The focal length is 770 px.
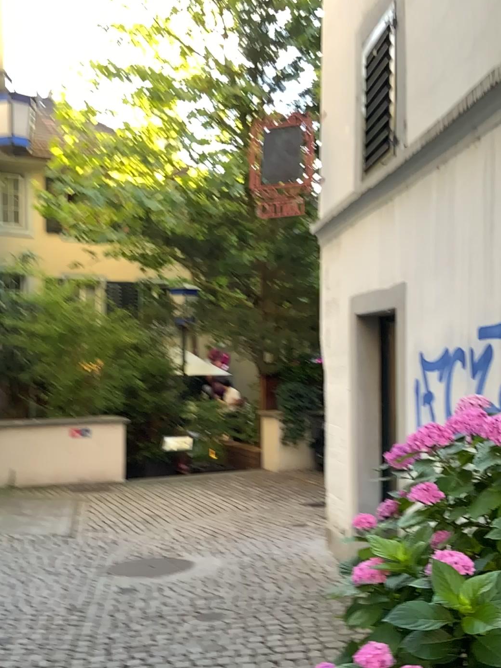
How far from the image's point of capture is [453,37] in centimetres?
398

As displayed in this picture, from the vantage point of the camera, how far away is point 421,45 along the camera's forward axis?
4597mm

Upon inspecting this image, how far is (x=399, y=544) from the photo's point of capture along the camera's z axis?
1.91 m

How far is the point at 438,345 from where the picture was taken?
4.14 m

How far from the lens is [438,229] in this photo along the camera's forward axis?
4159mm

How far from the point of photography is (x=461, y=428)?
186 cm

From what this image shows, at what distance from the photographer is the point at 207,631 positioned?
426 centimetres

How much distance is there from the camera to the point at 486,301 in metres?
3.50

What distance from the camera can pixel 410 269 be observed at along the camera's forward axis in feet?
15.4
